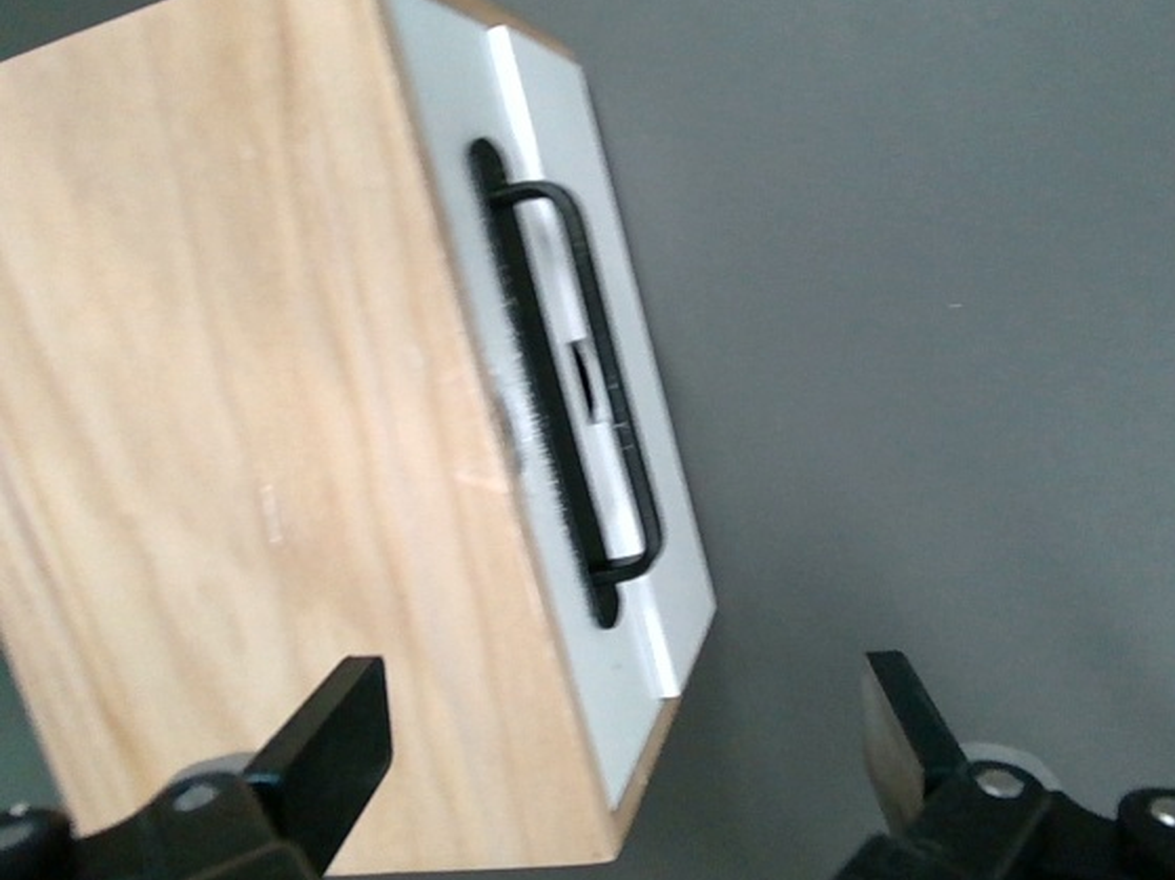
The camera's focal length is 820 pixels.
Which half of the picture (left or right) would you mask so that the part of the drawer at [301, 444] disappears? Left
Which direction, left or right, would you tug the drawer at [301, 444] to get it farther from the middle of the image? Left
